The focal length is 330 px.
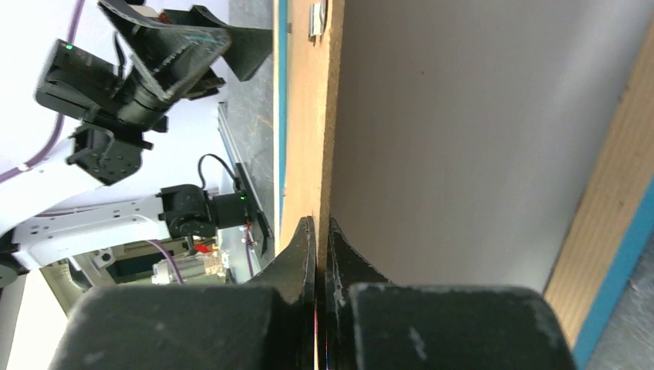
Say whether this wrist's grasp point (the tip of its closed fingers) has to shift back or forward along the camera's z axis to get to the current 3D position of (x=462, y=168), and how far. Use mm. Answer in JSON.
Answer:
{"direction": "forward", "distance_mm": 29}

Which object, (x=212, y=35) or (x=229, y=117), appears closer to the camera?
(x=212, y=35)

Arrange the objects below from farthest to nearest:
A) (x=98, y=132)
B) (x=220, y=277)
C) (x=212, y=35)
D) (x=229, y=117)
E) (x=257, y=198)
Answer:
(x=220, y=277) > (x=229, y=117) > (x=257, y=198) > (x=98, y=132) > (x=212, y=35)

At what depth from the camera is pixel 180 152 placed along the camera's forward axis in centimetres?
84.8

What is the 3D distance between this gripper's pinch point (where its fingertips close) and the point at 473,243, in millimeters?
88

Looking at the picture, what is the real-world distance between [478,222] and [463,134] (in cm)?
4.7

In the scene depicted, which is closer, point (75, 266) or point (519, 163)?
point (519, 163)

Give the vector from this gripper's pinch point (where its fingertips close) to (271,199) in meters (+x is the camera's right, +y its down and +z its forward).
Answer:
(-0.080, 0.003, 0.358)

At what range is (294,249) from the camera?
4.01 inches

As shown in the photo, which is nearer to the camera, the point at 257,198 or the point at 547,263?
the point at 547,263

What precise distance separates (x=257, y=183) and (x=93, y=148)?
23.9cm

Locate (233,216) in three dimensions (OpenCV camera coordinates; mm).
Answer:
(-163, 55, 590)

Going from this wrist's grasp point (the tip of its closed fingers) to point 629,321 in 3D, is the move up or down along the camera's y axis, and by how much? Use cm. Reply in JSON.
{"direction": "down", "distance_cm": 3.3}

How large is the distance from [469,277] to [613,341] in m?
0.066

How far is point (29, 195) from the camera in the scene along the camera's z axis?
40.5cm

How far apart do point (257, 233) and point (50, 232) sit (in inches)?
11.64

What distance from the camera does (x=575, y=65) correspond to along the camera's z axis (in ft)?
0.408

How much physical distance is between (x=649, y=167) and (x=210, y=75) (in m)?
0.368

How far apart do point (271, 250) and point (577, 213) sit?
1.507 ft

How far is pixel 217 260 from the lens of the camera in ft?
3.284

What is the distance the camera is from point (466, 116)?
0.565 feet

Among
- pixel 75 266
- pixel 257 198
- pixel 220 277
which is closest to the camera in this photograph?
pixel 257 198

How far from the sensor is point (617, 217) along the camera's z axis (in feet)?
0.393

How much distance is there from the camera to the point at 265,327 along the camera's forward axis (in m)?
0.032

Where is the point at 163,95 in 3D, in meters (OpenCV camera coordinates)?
(-0.147, -0.082, 0.300)

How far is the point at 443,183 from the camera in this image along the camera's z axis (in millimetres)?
193

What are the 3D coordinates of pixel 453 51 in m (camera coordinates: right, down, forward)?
(0.067, -0.070, 0.173)
